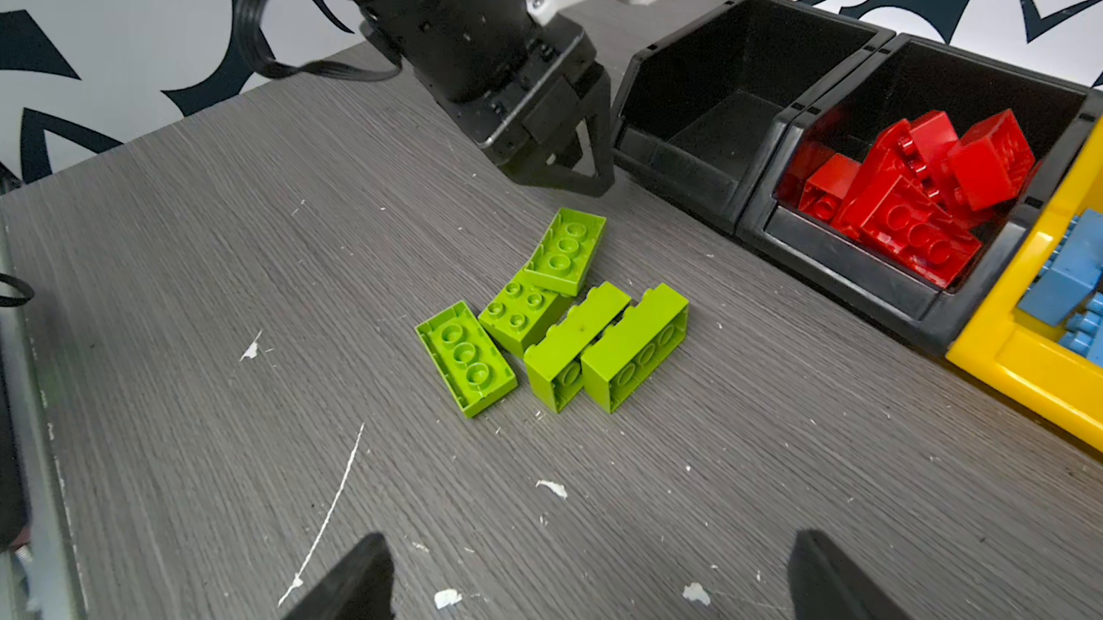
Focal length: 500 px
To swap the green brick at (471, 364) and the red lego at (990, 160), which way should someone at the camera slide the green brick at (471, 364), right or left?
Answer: right
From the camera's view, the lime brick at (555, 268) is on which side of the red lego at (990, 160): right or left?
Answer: left
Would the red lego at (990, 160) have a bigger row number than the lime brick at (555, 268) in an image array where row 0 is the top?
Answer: no
